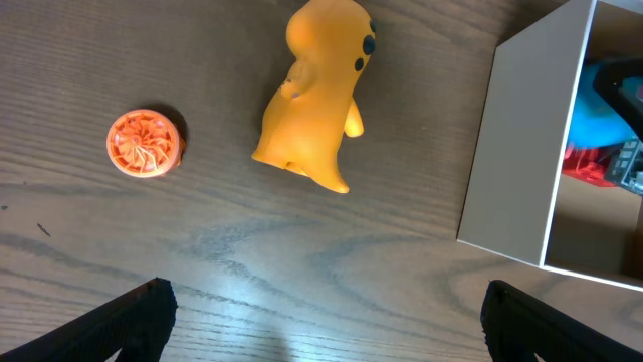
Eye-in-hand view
Q1. Give the horizontal offset in the image from the fingertips to the small orange disc at (146, 145). [centimeters]
A1. 13.4 centimetres left

Q2. How much must you move, and which ways, to put your fingers on the yellow toy at (311, 115) (centimeters)?
A2. 0.8 centimetres left; 1.6 centimetres up; 14.5 centimetres forward

Q3. How much farther forward along the approach axis is the small orange disc at (146, 145) than the fingertips (centimeters)?
A3. Approximately 16.0 centimetres

